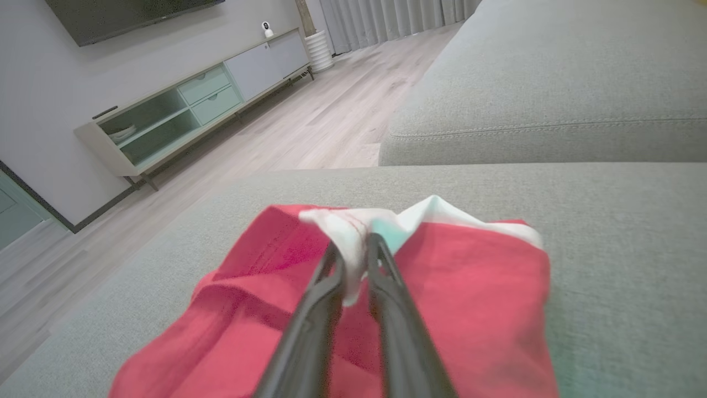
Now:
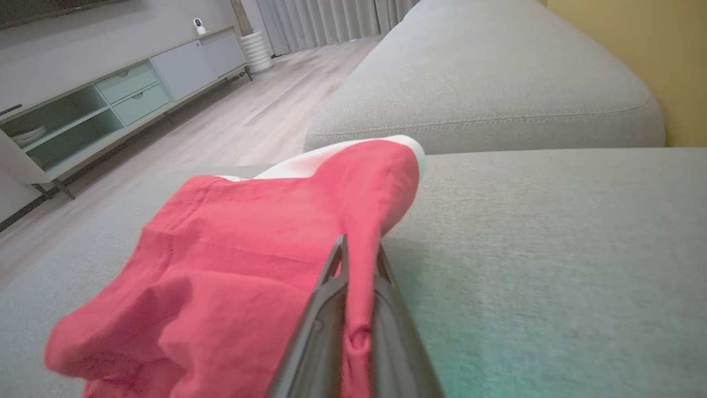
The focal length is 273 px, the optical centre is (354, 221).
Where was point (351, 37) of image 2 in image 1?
[413, 31]
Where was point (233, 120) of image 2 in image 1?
[297, 119]
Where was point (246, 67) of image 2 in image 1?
[308, 67]
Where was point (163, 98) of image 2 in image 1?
[234, 99]
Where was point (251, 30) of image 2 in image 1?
[314, 30]
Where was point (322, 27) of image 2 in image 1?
[384, 23]
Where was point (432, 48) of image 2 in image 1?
[528, 38]
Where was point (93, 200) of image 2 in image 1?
[173, 193]
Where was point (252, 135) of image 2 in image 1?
[315, 134]
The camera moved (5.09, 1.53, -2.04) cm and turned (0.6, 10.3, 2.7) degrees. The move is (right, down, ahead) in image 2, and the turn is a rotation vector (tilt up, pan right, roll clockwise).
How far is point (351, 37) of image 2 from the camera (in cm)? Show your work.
In image 1: (413, 31)
Lens distortion: small
Without the rotation = (413, 31) rotated by (-0.6, -10.3, -2.7) degrees = (354, 37)
Disparity in x = 354 - 351 = 3 px, too small to triangulate
Depth ≈ 321.5 cm
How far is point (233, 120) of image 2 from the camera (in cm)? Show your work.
In image 1: (297, 119)
Lens distortion: small
Without the rotation = (297, 119) rotated by (-0.6, -10.3, -2.7) degrees = (238, 121)
Disparity in x = 238 - 233 = 5 px, too small to triangulate
Depth ≈ 186.6 cm
